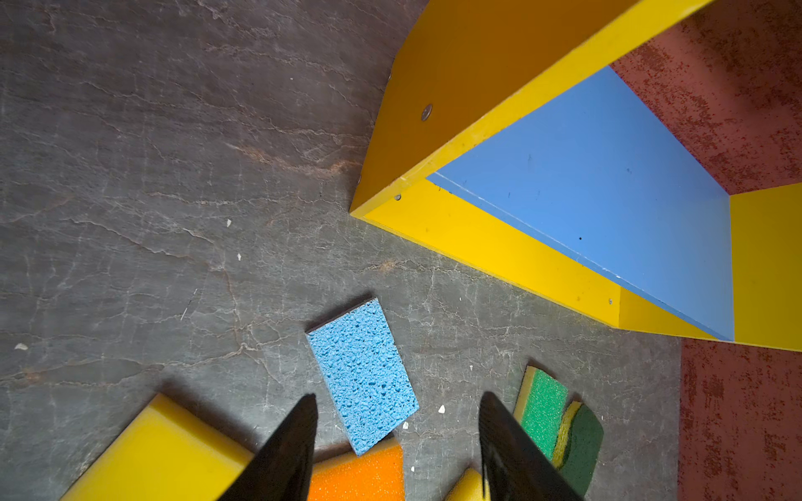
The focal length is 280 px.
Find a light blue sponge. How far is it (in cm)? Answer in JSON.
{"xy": [352, 345], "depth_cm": 27.7}
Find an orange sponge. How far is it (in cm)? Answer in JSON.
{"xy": [349, 477], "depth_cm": 25.7}
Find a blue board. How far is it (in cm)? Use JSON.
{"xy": [586, 174], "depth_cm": 25.3}
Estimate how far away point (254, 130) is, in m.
0.27
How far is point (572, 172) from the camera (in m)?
0.24
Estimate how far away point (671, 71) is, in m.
0.40
